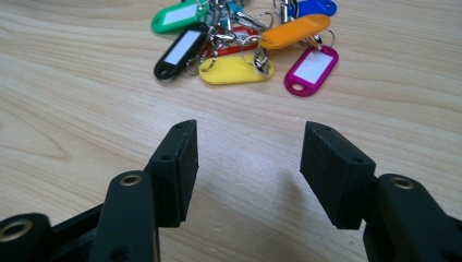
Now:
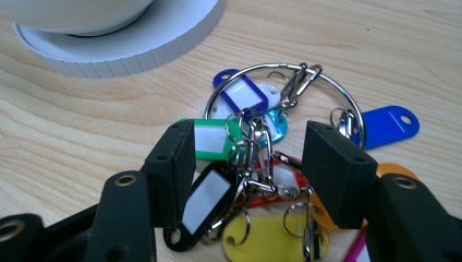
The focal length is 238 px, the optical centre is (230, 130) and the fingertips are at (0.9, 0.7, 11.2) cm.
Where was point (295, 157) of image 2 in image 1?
[249, 14]
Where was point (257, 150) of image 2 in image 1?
[220, 10]
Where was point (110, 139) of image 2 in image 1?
[106, 29]
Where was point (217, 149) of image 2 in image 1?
[190, 15]
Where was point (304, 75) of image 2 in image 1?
out of view
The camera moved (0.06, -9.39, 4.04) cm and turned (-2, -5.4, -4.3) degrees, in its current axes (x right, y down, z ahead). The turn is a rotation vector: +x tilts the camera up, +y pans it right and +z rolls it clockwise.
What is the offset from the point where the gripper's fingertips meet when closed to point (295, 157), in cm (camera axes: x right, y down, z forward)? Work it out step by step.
Same point in image 1: (249, 14)
Lens distortion: small
With the camera's turn undone = (249, 14) rotated by (2, 5.4, 4.3) degrees = (282, 4)
Shift in y = 4 - 157 = -153 px
Pixels from centre = 4 - 130 = -126 px
Depth = (focal length * move down - pixels from centre * move ahead) / shift = (238 * (-9.39) - (-126) * 4.04) / (-153) = (-2234.82 - (-509.04)) / (-153) = -1725.78 / (-153) = 11.3 cm
Right of the camera = (x - centre x) * depth / focal length = (295 - 230) * 11.3 / 238 = 3.1 cm
Down from the camera = (y - centre y) * depth / focal length = (157 - 130) * 11.3 / 238 = 1.3 cm
Offset = (right, down, depth) - fingertips = (3.1, 1.3, 11.3) - (0.9, 0.7, 11.2) = (2.2, 0.6, 0.1) cm
Is that point where the fingertips would close? maybe
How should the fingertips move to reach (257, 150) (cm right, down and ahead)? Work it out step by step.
Same point in image 1: (220, 10)
Lens distortion: small
With the camera's turn undone = (220, 10) rotated by (2, 5.4, 4.3) degrees = (252, 0)
Shift in y = 0 - 150 = -150 px
Pixels from centre = 0 - 130 = -130 px
Depth = (focal length * move down - pixels from centre * move ahead) / shift = (238 * (-9.39) - (-130) * 4.04) / (-150) = (-2234.82 - (-525.2)) / (-150) = -1709.62 / (-150) = 11.4 cm
Right of the camera = (x - centre x) * depth / focal length = (257 - 230) * 11.4 / 238 = 1.3 cm
Down from the camera = (y - centre y) * depth / focal length = (150 - 130) * 11.4 / 238 = 1.0 cm
Offset = (right, down, depth) - fingertips = (1.3, 1.0, 11.4) - (0.9, 0.7, 11.2) = (0.4, 0.3, 0.2) cm
Is that point where the fingertips would close? yes
